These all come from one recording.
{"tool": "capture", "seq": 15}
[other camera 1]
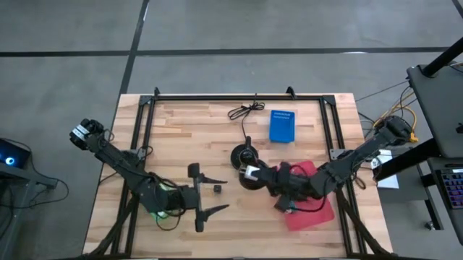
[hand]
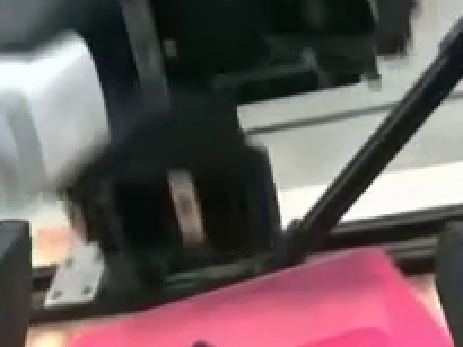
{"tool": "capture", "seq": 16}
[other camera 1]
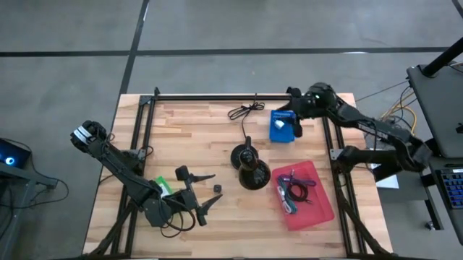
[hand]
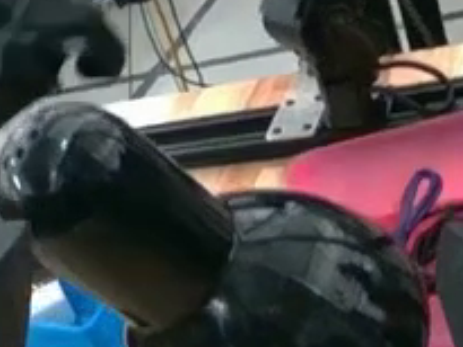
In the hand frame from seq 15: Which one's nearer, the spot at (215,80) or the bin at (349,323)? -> spot at (215,80)
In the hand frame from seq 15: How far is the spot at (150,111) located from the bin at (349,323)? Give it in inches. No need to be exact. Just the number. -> 17
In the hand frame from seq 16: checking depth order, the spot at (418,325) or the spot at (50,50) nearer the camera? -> spot at (418,325)
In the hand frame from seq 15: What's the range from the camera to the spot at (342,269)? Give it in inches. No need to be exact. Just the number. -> 24
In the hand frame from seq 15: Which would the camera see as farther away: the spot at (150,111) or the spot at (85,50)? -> spot at (150,111)
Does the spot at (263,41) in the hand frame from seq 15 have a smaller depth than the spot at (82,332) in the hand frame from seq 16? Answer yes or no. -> Yes.
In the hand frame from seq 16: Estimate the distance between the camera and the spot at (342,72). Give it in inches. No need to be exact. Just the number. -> 25
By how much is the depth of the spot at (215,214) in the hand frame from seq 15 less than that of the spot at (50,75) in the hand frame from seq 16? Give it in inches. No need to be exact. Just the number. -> 7
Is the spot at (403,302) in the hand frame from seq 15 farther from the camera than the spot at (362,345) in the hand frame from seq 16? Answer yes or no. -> Yes.
